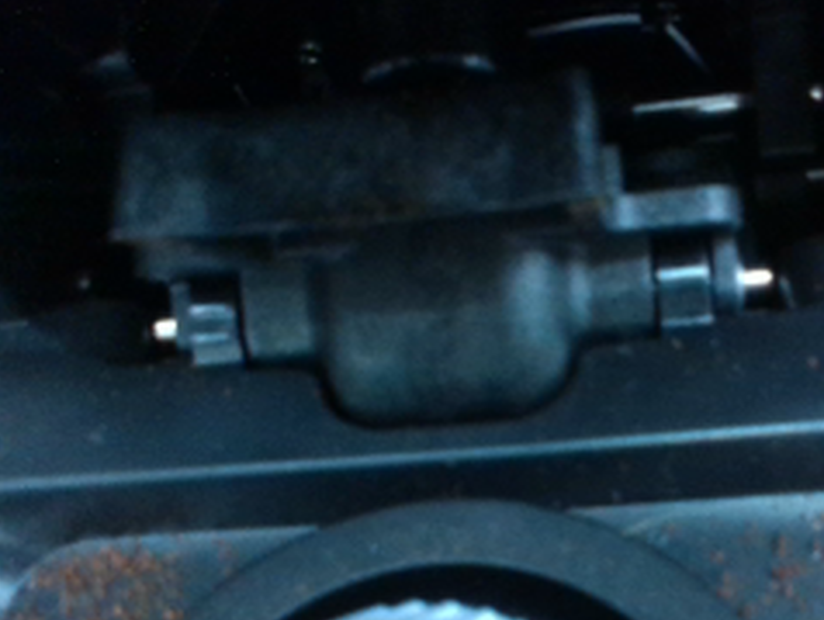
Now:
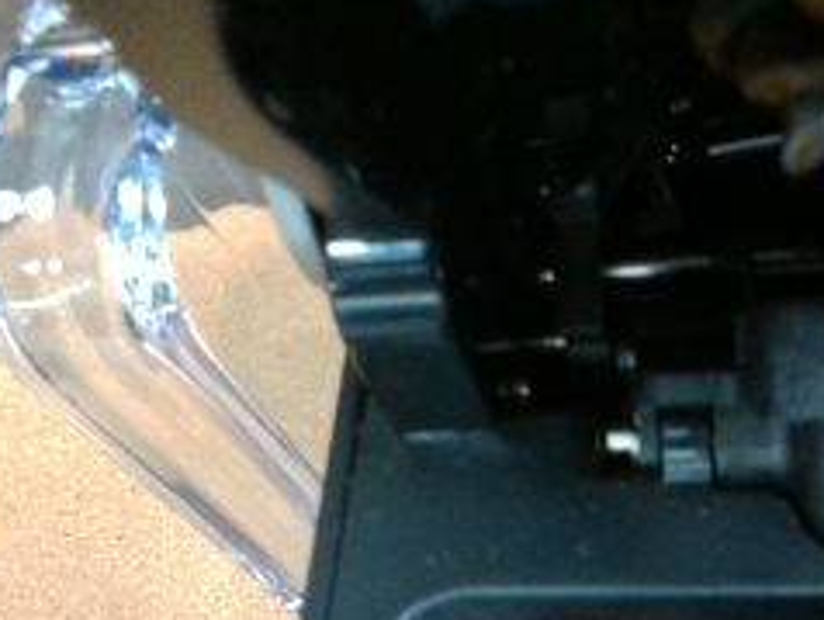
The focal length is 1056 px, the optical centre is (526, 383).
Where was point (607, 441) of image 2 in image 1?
[155, 330]
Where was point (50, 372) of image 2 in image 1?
out of view
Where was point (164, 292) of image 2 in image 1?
out of view
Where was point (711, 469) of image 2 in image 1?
[241, 347]
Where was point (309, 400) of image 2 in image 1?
out of view
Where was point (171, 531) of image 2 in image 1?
out of view
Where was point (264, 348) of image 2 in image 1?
out of view
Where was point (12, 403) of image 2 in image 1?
out of view
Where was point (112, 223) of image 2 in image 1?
out of view
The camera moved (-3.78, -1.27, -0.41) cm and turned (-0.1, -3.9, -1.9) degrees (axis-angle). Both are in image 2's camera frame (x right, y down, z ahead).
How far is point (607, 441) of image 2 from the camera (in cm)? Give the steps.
Match in image 1: (155, 330)
Lens distortion: small
With the camera's turn undone = (155, 330) rotated by (0.1, 3.9, 1.9) degrees = (236, 318)
Shift in x = 236 - 607 = -371 px
Pixels from centre = 236 - 526 = -290 px
Depth = (focal length * move right - pixels from centre * move ahead) / shift = (1056 * (-3.78) - (-290) * (-0.41)) / (-371) = (-3991.68 - 118.9) / (-371) = -4110.58 / (-371) = 11.1 cm
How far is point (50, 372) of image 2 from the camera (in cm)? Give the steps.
Match in image 1: out of view, so can't triangulate
Estimated depth: about 15.0 cm
